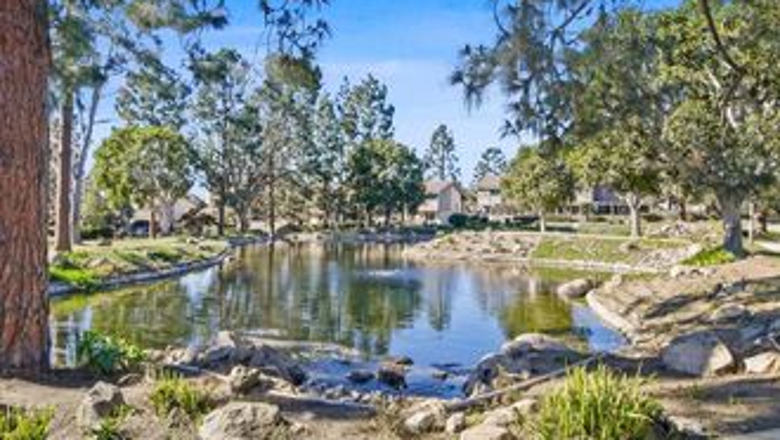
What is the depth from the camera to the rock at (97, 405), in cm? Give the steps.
Edge pixels: (78, 425), (118, 386)
Physical size parallel to the image plane: about 32.7 cm
Size in the image = sqrt((118 - 78)^2 + (425 - 386)^2) = 56 px
Focal length: about 700 px
Distance = focal length * physical size / size in the image = 700 * 32.7 / 56 = 408.8 cm
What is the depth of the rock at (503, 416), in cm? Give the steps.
Edge pixels: (485, 414), (519, 419)
Physical size parallel to the image plane: about 19.5 cm
Size in the image = sqrt((519 - 485)^2 + (419 - 414)^2) = 34 px
Distance = focal length * physical size / size in the image = 700 * 19.5 / 34 = 401.5 cm
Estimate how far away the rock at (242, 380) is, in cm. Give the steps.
Edge pixels: (225, 379), (262, 379)
Physical size parallel to the image plane: about 27.0 cm
Size in the image = 262 - 225 = 37 px
Distance = focal length * physical size / size in the image = 700 * 27.0 / 37 = 510.8 cm
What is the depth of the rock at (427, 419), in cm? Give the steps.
Edge pixels: (403, 420), (445, 420)
Physical size parallel to the image plane: about 24.8 cm
Size in the image = 445 - 403 = 42 px
Distance = focal length * physical size / size in the image = 700 * 24.8 / 42 = 413.3 cm
